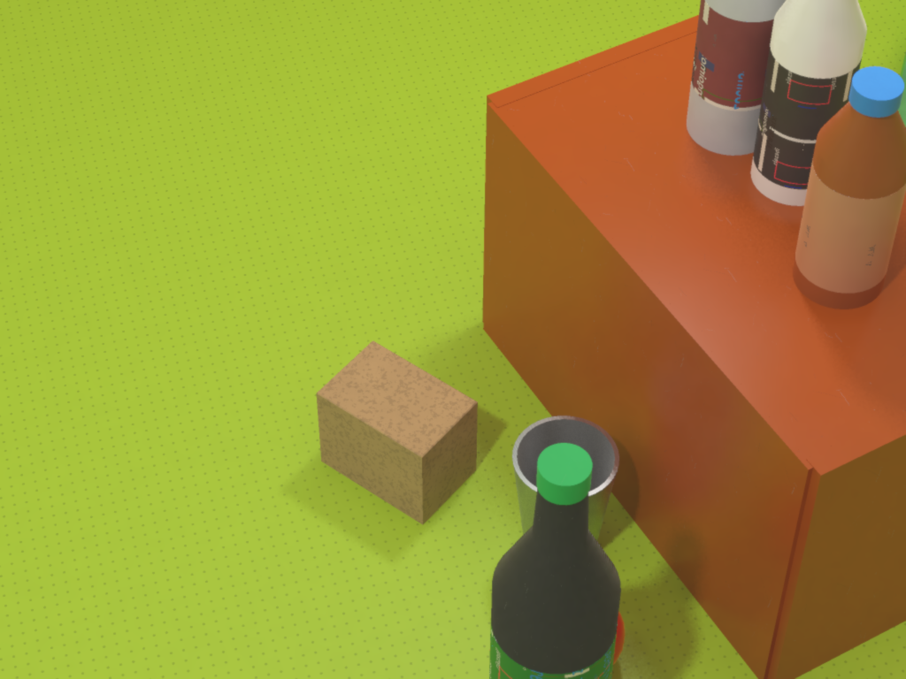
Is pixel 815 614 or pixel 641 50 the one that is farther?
pixel 641 50

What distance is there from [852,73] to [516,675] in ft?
1.402

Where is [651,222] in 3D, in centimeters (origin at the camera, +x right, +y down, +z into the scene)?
(13.0, -7.7, 132.6)

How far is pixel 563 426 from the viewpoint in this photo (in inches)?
54.83

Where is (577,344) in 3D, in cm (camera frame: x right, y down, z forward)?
(8.8, 0.3, 142.4)

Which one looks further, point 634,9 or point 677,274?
point 634,9

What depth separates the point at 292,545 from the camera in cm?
143.9

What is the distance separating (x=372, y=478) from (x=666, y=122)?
330mm

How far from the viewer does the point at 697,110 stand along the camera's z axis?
1.359m

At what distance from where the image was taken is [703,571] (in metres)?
1.378

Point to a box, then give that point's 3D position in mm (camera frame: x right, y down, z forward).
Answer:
[397,431], at (-38, 64, 1406)

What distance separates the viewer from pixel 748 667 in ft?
4.498

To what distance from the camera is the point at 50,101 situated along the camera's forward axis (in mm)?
1755

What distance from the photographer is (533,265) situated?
1441mm

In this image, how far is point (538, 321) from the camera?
1472 mm

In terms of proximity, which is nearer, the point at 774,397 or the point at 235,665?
the point at 774,397

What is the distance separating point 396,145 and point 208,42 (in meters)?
0.218

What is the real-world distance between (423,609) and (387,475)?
0.101m
